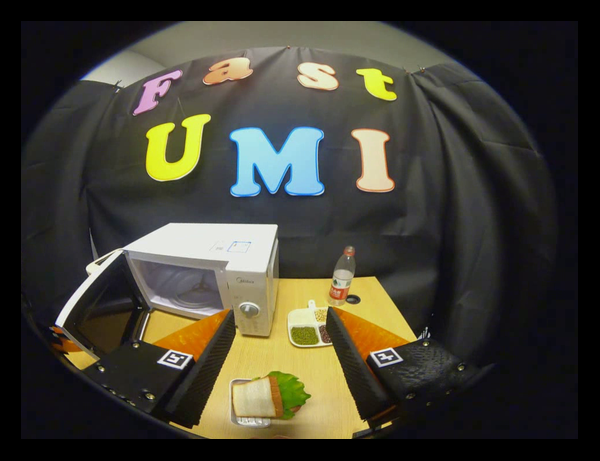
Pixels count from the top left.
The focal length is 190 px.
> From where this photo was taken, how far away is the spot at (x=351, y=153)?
Around 25.0 in
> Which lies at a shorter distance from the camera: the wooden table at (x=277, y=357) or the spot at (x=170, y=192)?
The wooden table at (x=277, y=357)
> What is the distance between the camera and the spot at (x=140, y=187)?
Around 21.7 in
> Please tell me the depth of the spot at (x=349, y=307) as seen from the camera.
Around 20.2 in
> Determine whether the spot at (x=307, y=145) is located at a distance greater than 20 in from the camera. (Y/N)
Y
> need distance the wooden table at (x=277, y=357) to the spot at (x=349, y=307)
Around 11.0 in
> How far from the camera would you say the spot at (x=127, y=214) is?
Around 22.0 in
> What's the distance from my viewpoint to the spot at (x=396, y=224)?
Around 27.4 in
